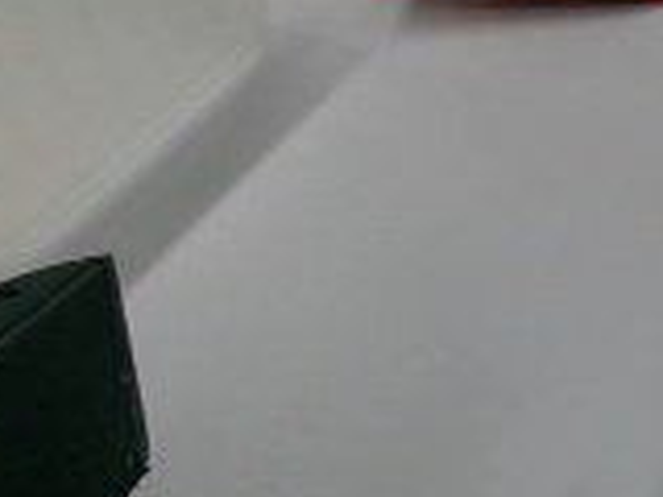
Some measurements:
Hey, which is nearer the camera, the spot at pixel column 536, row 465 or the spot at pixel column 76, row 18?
the spot at pixel column 536, row 465
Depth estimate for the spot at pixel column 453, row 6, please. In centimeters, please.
approx. 29.7 centimeters
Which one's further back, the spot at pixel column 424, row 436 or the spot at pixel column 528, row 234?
the spot at pixel column 528, row 234
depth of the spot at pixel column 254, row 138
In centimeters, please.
approx. 26.5 centimeters
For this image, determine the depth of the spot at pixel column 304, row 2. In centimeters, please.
approx. 31.8 centimeters
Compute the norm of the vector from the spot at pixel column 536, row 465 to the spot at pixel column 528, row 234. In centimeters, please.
approx. 6.5 centimeters
